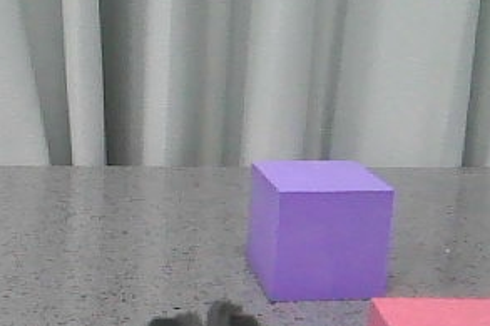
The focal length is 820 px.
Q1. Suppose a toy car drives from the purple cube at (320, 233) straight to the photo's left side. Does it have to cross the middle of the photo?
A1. Yes

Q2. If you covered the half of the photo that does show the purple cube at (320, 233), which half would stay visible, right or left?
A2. Left

